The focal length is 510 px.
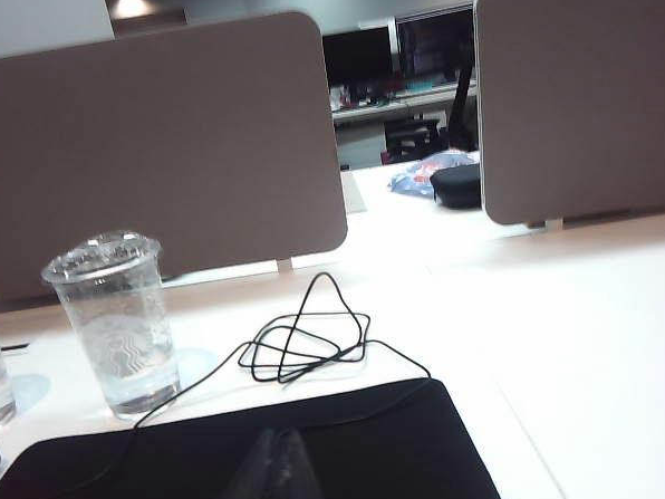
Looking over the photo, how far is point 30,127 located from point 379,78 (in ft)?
10.965

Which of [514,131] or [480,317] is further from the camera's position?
[514,131]

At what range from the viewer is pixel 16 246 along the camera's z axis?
729mm

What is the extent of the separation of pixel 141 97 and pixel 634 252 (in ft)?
2.154

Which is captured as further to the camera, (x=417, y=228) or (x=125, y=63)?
(x=417, y=228)

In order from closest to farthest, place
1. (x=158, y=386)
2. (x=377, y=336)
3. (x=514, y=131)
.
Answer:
(x=158, y=386)
(x=377, y=336)
(x=514, y=131)

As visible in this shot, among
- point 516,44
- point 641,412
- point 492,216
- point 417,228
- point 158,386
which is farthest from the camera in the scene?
point 417,228

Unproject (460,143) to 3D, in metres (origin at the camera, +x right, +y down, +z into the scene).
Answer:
(0.798, -0.662, 3.184)

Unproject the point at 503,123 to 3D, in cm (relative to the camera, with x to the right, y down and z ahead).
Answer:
(22.7, -16.7, 67.6)

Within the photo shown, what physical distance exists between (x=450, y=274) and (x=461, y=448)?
331 mm

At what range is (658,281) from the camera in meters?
0.560

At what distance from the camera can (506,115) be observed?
0.673m

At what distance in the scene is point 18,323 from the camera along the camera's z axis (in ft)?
2.351

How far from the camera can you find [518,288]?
59.5 centimetres

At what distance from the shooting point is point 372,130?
12.031 ft

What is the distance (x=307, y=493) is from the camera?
8.0 cm

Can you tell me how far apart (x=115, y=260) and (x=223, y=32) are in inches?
13.82

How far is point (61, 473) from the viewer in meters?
0.390

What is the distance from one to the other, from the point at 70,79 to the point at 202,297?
0.326 metres

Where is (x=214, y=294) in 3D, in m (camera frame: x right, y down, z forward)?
(-0.166, 0.063, 0.715)

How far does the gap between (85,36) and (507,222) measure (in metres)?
1.923

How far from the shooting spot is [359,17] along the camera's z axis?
3.850 m

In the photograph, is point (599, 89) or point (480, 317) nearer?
point (480, 317)
